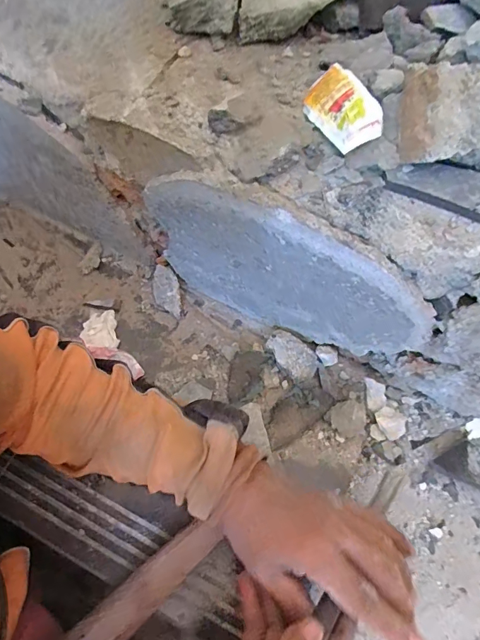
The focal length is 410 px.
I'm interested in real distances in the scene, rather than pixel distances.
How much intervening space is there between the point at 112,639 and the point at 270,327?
0.314 metres

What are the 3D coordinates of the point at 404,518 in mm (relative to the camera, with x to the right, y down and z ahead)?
(151, 188, 382)

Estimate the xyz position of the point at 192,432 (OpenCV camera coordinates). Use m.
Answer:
(-0.038, 0.091, 0.312)

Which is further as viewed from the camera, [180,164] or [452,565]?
[452,565]

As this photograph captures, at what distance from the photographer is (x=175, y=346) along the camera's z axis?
1.415ft

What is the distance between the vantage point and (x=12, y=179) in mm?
445

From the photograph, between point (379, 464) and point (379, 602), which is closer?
point (379, 602)

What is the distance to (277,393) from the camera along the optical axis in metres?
0.416

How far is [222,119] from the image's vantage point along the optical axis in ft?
1.021

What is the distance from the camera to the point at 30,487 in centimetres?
35.4

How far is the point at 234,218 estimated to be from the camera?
0.326 metres

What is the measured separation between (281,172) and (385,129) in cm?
7.7

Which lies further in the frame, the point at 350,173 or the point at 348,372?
the point at 348,372

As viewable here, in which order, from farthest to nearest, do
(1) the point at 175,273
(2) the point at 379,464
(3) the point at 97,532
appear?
(1) the point at 175,273 → (2) the point at 379,464 → (3) the point at 97,532

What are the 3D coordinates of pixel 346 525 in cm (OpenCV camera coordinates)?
(7.1, 14.0, 27.2)

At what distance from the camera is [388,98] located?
1.056 feet

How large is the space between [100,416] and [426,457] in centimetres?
31.2

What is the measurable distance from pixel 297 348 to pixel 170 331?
13.6 cm

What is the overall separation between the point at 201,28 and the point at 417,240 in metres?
0.238

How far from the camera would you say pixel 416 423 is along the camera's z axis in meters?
0.413

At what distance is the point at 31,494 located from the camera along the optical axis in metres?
0.352

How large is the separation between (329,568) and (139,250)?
0.345 m

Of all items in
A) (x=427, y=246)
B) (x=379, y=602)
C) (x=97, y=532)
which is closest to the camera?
(x=379, y=602)
